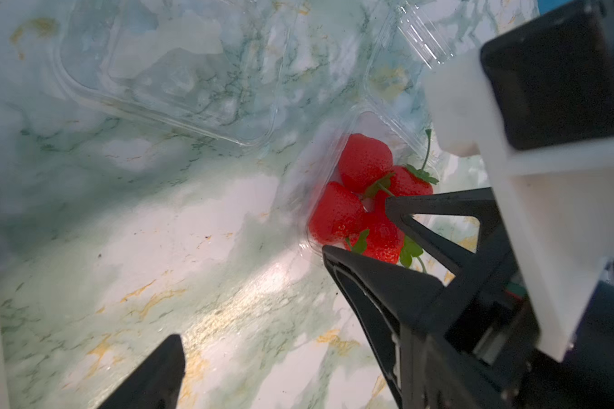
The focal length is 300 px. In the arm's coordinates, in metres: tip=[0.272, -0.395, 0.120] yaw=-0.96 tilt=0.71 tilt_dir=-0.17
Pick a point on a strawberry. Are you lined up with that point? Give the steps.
Strawberry: at (366, 157)
Where the gripper would land, going straight down: (208, 271)
Gap right in the image ≈ 0.101 m
Gap up in the image ≈ 0.066 m
Image right, in the arm's axes = (cos(yaw), sin(yaw)) = (cos(-0.96), sin(-0.96)) = (0.574, -0.819)
Image up, in the arm's axes = (-sin(yaw), cos(yaw)) = (0.819, 0.574)
Move = gap right · image right + gap up · image up = 0.101 · (0.574, -0.819) + 0.066 · (0.819, 0.574) = (0.112, -0.045) m
New position = tip + move = (0.272, -0.395) + (0.112, -0.045) = (0.384, -0.440) m
Distance to move = √(0.112² + (-0.045)²) = 0.121 m
Lined up (within 0.02 m)? 0.121 ≥ 0.02, so no
